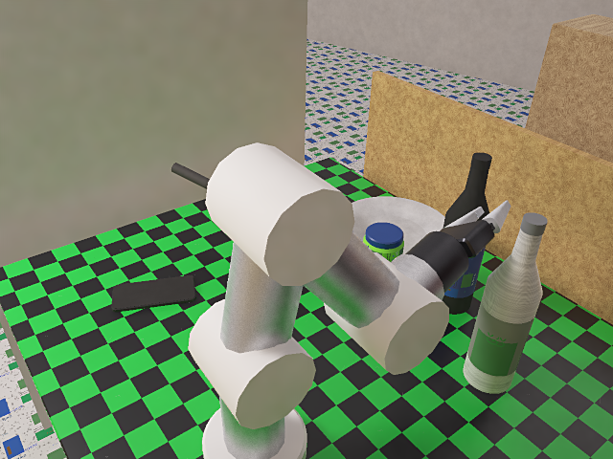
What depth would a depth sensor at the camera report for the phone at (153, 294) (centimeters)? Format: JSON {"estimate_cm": 101.1}
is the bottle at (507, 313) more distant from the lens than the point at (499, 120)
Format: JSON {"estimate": false}
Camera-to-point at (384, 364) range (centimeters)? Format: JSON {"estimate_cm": 63.8}
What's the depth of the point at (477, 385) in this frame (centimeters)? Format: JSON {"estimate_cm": 85.2}
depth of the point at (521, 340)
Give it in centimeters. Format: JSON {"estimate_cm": 78.8}
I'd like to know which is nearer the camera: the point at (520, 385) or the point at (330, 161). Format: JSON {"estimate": "point at (520, 385)"}
